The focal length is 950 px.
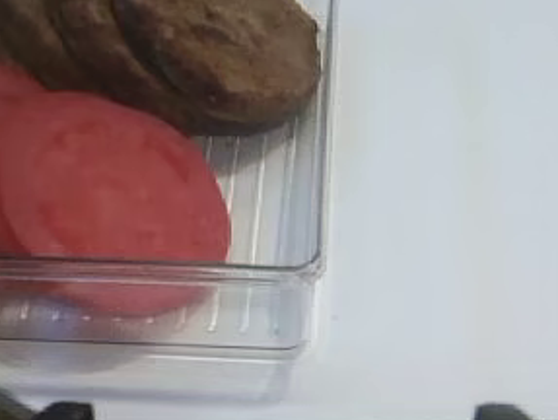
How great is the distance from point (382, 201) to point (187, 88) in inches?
3.36

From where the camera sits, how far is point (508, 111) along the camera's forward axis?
0.40 metres

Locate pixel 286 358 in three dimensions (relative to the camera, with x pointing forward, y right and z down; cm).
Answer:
(32.1, 0.3, 5.1)

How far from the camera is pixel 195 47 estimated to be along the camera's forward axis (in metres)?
0.36

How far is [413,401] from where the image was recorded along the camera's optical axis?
0.31 meters

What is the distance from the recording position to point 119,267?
0.948ft

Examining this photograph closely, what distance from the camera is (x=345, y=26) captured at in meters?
0.44

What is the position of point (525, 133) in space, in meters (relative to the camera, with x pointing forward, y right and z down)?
(0.390, 0.101, -0.031)

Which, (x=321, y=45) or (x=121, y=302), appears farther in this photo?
(x=321, y=45)

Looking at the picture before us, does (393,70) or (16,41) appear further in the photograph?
(393,70)

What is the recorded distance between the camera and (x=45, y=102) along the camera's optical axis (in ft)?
1.11

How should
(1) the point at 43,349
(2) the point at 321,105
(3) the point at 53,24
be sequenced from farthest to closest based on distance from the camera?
(2) the point at 321,105 > (3) the point at 53,24 > (1) the point at 43,349

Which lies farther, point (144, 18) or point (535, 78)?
point (535, 78)

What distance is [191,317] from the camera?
1.082 feet

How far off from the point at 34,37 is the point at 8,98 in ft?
0.08

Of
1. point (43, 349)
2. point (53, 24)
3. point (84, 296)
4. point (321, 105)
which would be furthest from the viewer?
point (321, 105)

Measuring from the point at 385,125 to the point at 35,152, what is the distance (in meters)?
0.15

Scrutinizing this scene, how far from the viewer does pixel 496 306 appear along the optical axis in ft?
1.09

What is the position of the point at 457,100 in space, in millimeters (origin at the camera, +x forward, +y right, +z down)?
(404, 75, -46)

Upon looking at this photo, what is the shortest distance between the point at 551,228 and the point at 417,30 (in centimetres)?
12.5

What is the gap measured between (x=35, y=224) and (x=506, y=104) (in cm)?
20.7

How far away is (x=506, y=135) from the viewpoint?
15.35 inches

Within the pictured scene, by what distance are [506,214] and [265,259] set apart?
3.69 inches
